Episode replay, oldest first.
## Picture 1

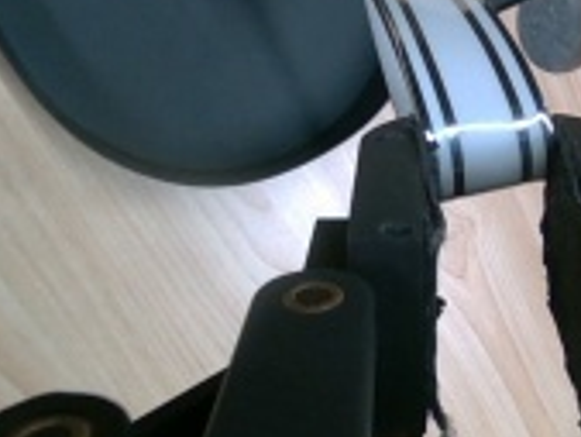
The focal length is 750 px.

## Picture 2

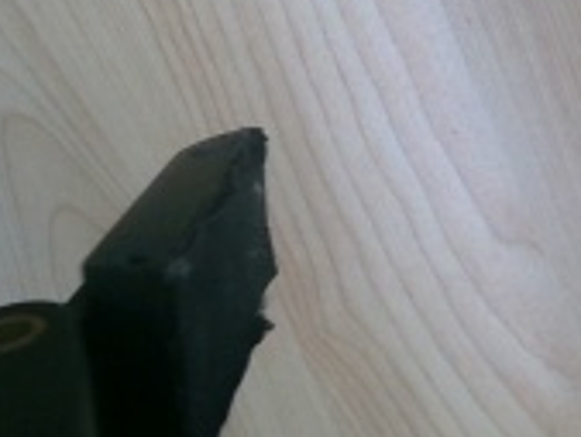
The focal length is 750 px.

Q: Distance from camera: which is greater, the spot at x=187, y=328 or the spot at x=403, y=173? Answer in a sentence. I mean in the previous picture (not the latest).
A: Between the spot at x=187, y=328 and the spot at x=403, y=173, the one lying at greater depth is the spot at x=187, y=328.
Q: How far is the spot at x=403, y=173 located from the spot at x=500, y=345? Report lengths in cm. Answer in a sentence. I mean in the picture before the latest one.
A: The straight-line distance between the spot at x=403, y=173 and the spot at x=500, y=345 is 29.3 cm.
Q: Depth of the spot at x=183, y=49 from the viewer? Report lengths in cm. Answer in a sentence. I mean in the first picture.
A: The distance from the camera to the spot at x=183, y=49 is 28.8 cm.
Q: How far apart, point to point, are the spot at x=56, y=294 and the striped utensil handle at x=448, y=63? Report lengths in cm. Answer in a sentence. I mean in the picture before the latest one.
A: Measured point to point, the spot at x=56, y=294 and the striped utensil handle at x=448, y=63 are 22.6 cm apart.
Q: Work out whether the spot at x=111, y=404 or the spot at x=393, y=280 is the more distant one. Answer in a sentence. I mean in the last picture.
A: Of the spot at x=111, y=404 and the spot at x=393, y=280, the more remote from the camera is the spot at x=393, y=280.
